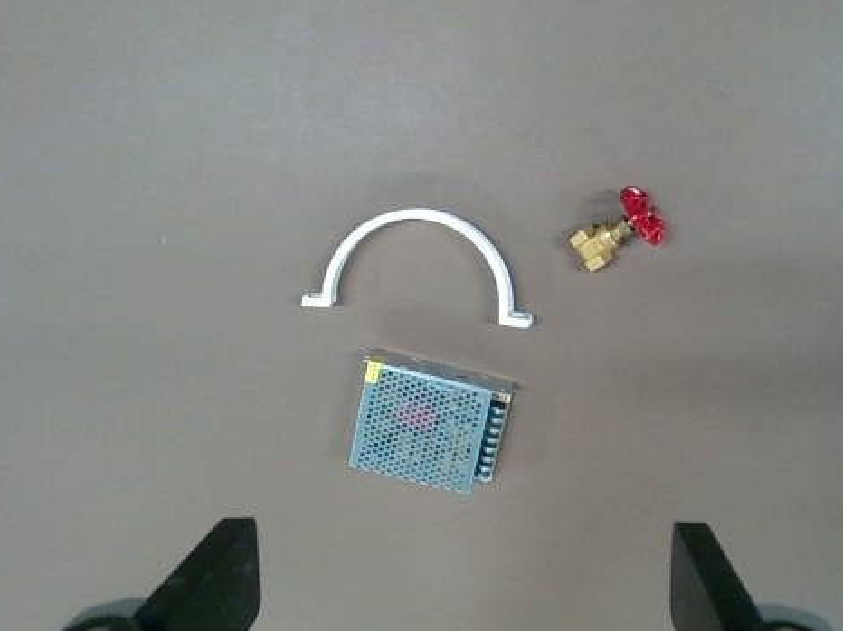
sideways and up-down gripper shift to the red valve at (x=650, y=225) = 12.2 cm to the right / 8.3 cm up
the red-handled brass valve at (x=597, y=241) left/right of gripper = right
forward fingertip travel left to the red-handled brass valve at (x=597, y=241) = 42.1 cm
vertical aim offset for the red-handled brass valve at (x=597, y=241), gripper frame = 7.0 cm up
